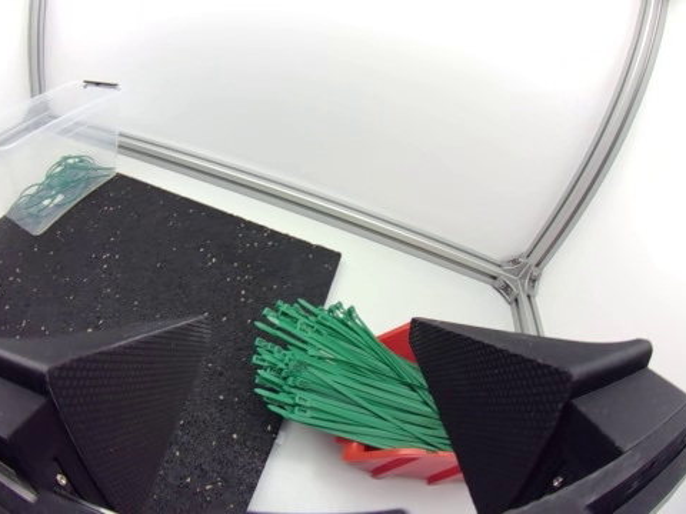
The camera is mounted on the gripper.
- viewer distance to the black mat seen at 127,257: 39.7 centimeters
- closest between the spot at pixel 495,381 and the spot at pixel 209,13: the spot at pixel 495,381
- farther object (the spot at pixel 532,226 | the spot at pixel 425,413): the spot at pixel 532,226
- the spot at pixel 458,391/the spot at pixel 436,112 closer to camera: the spot at pixel 458,391
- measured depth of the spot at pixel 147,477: 5.8 centimeters
